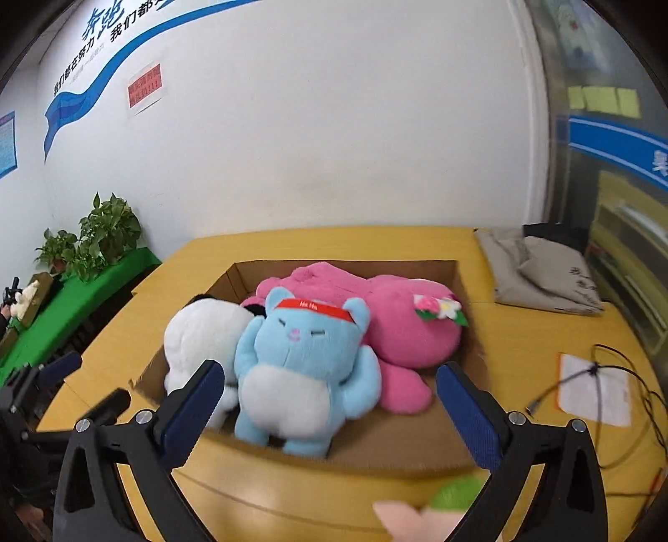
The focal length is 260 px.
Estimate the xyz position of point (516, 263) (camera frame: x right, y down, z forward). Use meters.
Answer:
(0.409, -0.051, 0.461)

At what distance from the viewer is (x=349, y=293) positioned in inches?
13.67

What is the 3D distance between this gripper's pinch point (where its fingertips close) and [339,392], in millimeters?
150

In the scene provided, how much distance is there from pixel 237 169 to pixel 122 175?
669mm

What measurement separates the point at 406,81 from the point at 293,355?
744 millimetres

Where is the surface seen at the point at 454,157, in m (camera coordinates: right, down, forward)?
(0.363, -0.381, 0.634)

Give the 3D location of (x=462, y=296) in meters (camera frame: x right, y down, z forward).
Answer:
(0.199, 0.015, 0.356)

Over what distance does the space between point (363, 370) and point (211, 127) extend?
876 mm

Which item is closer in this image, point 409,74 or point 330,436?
point 330,436

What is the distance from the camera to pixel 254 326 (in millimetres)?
302

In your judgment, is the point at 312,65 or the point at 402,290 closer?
the point at 402,290

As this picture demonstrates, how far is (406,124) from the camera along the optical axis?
608mm

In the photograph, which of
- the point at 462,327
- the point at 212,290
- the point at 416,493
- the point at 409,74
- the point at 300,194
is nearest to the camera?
the point at 416,493

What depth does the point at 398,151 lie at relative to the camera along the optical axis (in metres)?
0.660

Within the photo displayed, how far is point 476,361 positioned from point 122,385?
1.957ft

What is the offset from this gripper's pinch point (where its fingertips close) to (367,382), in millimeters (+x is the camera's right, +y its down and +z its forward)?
(38, 68, 136)

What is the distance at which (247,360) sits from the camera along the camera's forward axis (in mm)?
288

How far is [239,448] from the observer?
0.250 meters

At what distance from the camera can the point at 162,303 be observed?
57.6 centimetres

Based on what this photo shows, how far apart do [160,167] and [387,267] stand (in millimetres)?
962

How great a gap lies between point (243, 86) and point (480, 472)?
1038mm

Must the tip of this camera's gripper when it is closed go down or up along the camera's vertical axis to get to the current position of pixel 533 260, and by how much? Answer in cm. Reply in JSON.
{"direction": "up", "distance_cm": 9.0}

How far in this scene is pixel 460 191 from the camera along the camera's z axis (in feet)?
2.259

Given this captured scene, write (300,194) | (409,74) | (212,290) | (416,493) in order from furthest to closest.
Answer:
(300,194) > (409,74) > (212,290) > (416,493)

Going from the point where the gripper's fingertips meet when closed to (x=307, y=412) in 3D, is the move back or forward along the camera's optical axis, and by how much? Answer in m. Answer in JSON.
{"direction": "forward", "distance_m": 0.100}

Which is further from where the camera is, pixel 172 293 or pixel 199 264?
pixel 199 264

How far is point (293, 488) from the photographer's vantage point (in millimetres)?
225
